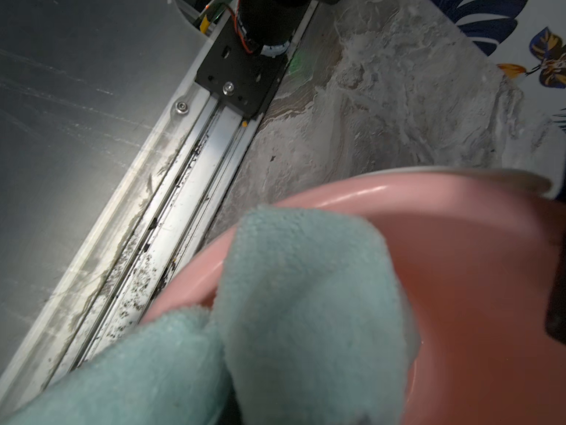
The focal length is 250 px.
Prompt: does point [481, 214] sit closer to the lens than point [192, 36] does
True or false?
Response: true

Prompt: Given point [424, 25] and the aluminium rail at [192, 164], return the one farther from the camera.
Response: point [424, 25]

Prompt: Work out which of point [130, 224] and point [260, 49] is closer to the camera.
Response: point [130, 224]

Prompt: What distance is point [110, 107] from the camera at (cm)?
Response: 22.3 centimeters

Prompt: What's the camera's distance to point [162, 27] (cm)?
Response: 24.9 centimeters

